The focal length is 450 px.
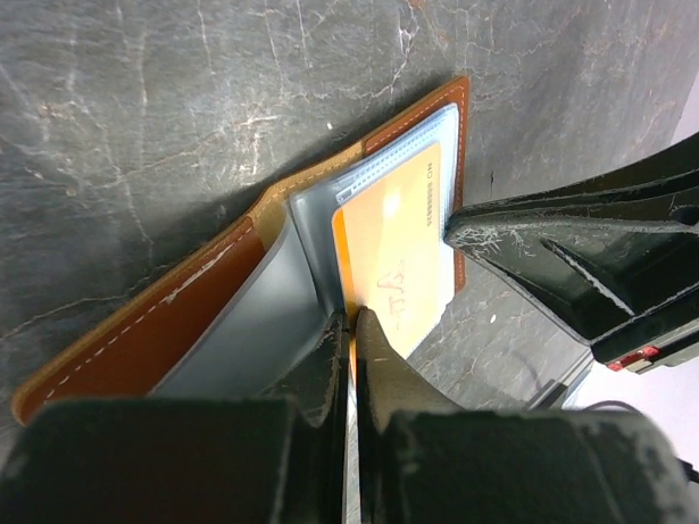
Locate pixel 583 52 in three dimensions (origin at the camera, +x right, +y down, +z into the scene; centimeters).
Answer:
(13.2, -11.8, 24.6)

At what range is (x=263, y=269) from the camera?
0.12 meters

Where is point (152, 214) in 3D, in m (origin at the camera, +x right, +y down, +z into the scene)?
(-0.042, -0.010, 0.097)

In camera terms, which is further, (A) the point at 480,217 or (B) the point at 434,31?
(A) the point at 480,217

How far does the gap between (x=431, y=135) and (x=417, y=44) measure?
29mm

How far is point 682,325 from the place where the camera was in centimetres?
16.0

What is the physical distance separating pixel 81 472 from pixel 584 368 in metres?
0.74

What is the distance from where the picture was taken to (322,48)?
0.12m

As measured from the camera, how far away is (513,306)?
0.997 feet

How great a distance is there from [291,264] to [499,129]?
130 millimetres

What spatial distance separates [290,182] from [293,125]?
0.01 meters

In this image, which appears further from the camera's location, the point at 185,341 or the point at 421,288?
the point at 421,288

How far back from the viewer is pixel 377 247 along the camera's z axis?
14.5 cm

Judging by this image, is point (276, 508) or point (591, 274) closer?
point (276, 508)

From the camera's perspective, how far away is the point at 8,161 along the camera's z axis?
0.247 feet

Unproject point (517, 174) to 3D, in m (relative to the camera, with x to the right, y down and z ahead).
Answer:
(0.089, -0.046, 0.234)

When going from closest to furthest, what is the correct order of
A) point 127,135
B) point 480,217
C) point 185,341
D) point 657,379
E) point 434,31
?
point 127,135
point 185,341
point 434,31
point 480,217
point 657,379

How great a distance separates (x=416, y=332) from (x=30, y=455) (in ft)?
0.55

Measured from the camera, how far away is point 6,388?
8.7 centimetres

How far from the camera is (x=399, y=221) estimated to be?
151 millimetres

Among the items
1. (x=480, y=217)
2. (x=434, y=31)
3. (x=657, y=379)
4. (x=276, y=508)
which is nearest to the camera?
(x=276, y=508)

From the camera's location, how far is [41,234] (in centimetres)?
8.2
